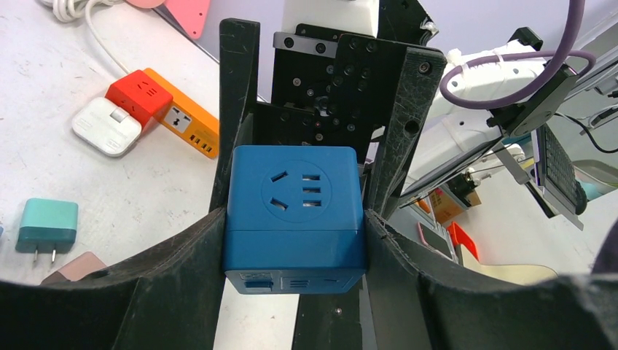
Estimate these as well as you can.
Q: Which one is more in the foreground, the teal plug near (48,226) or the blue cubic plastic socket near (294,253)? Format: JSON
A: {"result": "blue cubic plastic socket"}
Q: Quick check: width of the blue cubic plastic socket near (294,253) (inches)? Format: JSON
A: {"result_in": 2.2}
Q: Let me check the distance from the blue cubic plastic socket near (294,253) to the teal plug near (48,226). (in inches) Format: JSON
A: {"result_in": 11.2}
